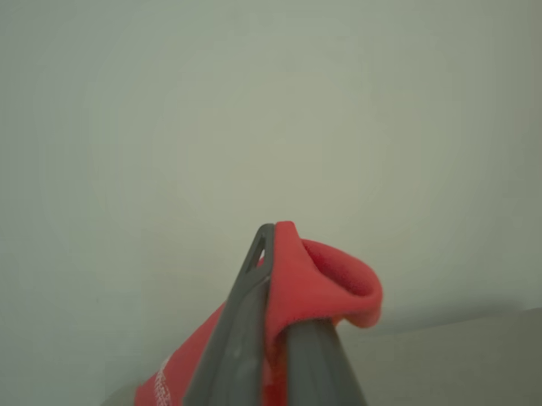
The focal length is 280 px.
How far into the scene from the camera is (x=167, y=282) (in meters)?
0.434

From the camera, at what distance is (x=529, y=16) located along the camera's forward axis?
35.9 centimetres

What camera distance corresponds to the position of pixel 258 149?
0.382 meters

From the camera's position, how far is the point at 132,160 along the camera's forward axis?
1.189 ft

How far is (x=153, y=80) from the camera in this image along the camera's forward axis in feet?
1.100

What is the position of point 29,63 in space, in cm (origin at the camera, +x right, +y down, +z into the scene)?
(-25.9, -15.0, 30.7)

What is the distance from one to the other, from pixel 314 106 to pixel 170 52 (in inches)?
7.20

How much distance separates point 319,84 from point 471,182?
0.317 meters

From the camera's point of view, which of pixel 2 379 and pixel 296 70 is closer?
pixel 296 70

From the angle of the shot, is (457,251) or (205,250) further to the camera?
(457,251)

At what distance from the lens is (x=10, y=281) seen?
385 millimetres

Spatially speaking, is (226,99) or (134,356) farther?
(134,356)

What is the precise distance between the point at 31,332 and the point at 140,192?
29.9cm

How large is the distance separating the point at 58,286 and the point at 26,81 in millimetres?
273

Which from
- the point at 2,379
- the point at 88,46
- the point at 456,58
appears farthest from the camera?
the point at 2,379

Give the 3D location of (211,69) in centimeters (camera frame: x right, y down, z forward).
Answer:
(-7.0, -15.7, 34.1)

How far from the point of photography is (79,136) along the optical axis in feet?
1.122

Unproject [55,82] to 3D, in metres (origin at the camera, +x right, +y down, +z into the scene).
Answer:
(-0.238, -0.134, 0.319)

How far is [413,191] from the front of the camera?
44.5 centimetres

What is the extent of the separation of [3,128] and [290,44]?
13.61 inches

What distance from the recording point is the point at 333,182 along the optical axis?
1.369 feet

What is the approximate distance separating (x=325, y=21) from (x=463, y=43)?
0.196m

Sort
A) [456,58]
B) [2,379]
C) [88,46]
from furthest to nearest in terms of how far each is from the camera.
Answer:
[2,379], [456,58], [88,46]
